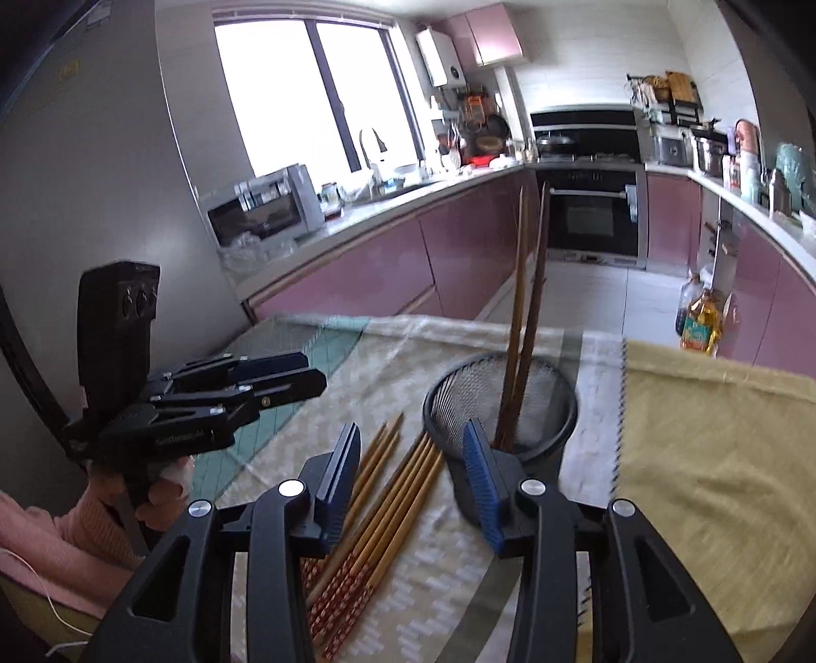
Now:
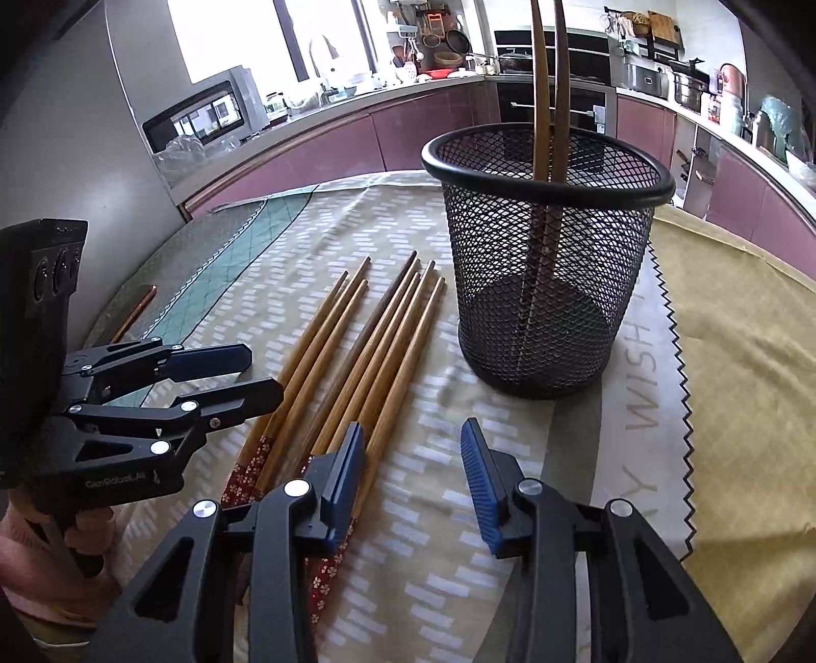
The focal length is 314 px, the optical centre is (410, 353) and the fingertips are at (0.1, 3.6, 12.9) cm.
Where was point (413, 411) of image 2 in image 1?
[417, 531]
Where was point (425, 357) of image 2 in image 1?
[430, 498]
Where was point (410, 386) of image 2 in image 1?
[418, 515]
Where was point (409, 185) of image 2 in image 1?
[439, 340]
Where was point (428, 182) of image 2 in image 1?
[453, 336]
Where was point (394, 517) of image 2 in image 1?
[398, 588]
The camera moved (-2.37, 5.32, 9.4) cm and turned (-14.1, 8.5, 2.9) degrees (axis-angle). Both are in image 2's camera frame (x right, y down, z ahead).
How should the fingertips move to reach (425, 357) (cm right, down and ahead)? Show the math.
Same point in image 1: (430, 498)
Lens distortion: too large to triangulate
Depth by eye ≈ 15.9 cm
Right of the camera = (x - centre x) × depth / focal length = (425 - 410) × 15.9 / 314 = 0.8 cm
Down from the camera = (y - centre y) × depth / focal length = (357 - 353) × 15.9 / 314 = 0.2 cm
From the fingertips = (right, down, depth) - fingertips = (0.8, 0.2, 15.9) - (0.1, 3.6, 12.9) = (0.7, -3.4, 3.0) cm
If I closed now, would that point be between the fingertips? no
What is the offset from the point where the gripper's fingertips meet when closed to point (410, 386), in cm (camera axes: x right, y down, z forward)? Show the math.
Same point in image 1: (418, 515)
Lens distortion: too large to triangulate
Depth by eye ≈ 15.0 cm
Right of the camera = (x - centre x) × depth / focal length = (410 - 410) × 15.0 / 314 = 0.0 cm
Down from the camera = (y - centre y) × depth / focal length = (386 - 353) × 15.0 / 314 = 1.6 cm
From the fingertips = (right, down, depth) - fingertips = (0.0, 1.6, 15.0) - (0.1, 3.6, 12.9) = (-0.1, -2.0, 2.1) cm
If I closed now, would that point be between the fingertips? no
